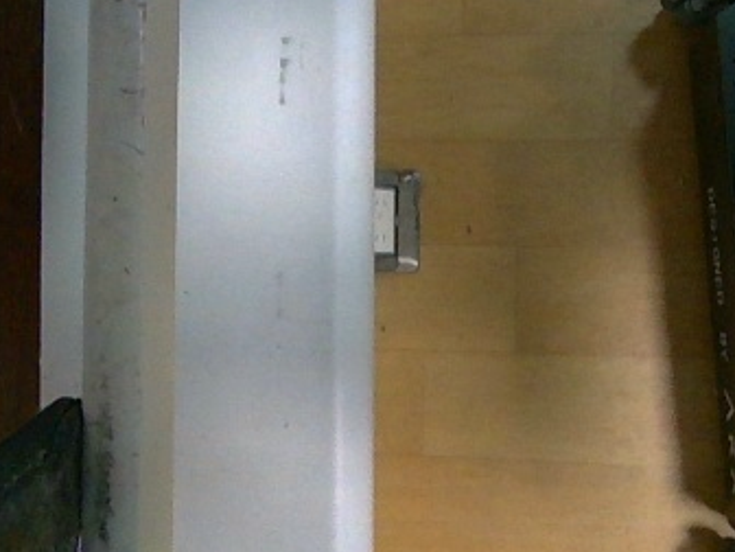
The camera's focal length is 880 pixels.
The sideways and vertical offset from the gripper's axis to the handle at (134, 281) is 34 mm to the left and 21 mm up.
